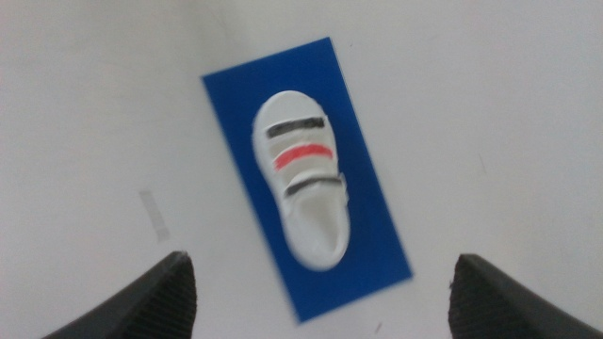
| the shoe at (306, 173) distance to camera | 27 cm |
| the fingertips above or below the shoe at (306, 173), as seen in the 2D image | below |
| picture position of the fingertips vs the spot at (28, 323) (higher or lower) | higher |
